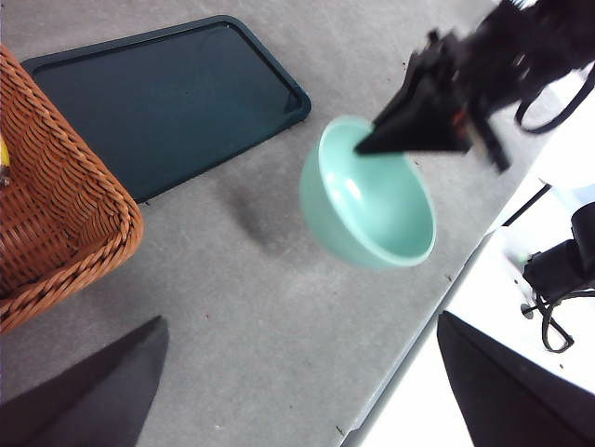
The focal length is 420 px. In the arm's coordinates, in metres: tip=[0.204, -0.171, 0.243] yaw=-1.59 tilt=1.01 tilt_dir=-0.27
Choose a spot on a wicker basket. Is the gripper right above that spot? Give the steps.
Wicker basket: pixel (71, 223)
Spot straight below the gripper: (188, 439)
Offset right in the image: about -0.110 m
Offset up in the image: about 0.131 m
Image right, in the arm's axes = (cos(yaw), sin(yaw)) = (cos(-1.59), sin(-1.59)) = (-0.019, -1.000)
Image up, in the arm's axes = (-sin(yaw), cos(yaw)) = (1.000, -0.019)
Move = offset right * image right + offset up * image up = -0.110 * (-0.019, -1.000) + 0.131 * (1.000, -0.019) = (0.133, 0.108) m
New position = tip + move = (0.204, -0.171) + (0.133, 0.108) = (0.337, -0.063) m
Distance to move = sqrt(0.133^2 + 0.108^2) = 0.171 m
Lined up (within 0.02 m)? 0.171 >= 0.02, so no
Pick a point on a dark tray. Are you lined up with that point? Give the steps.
Dark tray: pixel (165, 102)
Spot straight below the gripper: (188, 439)
Offset right in the image: about -0.071 m
Offset up in the image: about 0.291 m
Image right, in the arm's axes = (cos(yaw), sin(yaw)) = (cos(-1.59), sin(-1.59)) = (-0.019, -1.000)
Image up, in the arm's axes = (-sin(yaw), cos(yaw)) = (1.000, -0.019)
Move = offset right * image right + offset up * image up = -0.071 * (-0.019, -1.000) + 0.291 * (1.000, -0.019) = (0.292, 0.065) m
New position = tip + move = (0.204, -0.171) + (0.292, 0.065) = (0.496, -0.106) m
Distance to move = sqrt(0.292^2 + 0.065^2) = 0.299 m
Lined up (within 0.02 m)? 0.299 >= 0.02, so no
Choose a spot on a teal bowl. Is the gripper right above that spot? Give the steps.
Teal bowl: pixel (366, 204)
Spot straight below the gripper: (188, 439)
Offset right in the image: about 0.124 m
Offset up in the image: about 0.194 m
Image right, in the arm's axes = (cos(yaw), sin(yaw)) = (cos(-1.59), sin(-1.59)) = (-0.019, -1.000)
Image up, in the arm's axes = (-sin(yaw), cos(yaw)) = (1.000, -0.019)
Move = offset right * image right + offset up * image up = 0.124 * (-0.019, -1.000) + 0.194 * (1.000, -0.019) = (0.192, -0.128) m
New position = tip + move = (0.204, -0.171) + (0.192, -0.128) = (0.396, -0.299) m
Distance to move = sqrt(0.192^2 + (-0.128)^2) = 0.231 m
Lined up (within 0.02 m)? 0.231 >= 0.02, so no
